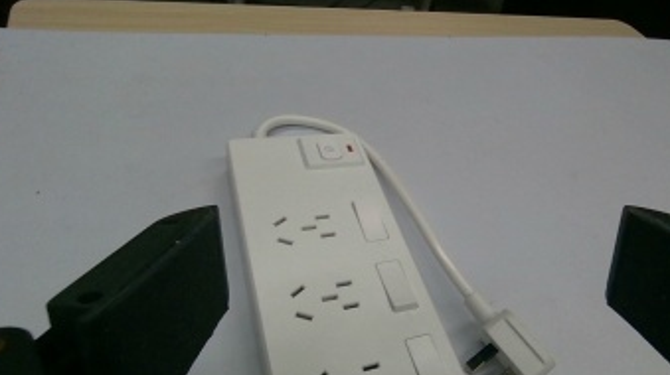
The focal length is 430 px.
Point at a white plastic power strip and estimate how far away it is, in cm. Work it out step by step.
Pixel: (346, 310)
Opposite edges: (257, 317), (426, 286)
Size in pixels = √((426 − 257)² + (317 − 286)²) = 172 px
Actual size ≈ 8.5 cm
Depth = focal length × actual size / size in pixels = 430 × 8.5 / 172 = 21.2 cm
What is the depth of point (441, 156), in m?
0.333
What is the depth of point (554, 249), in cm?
29.7
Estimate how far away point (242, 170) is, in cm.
25.0
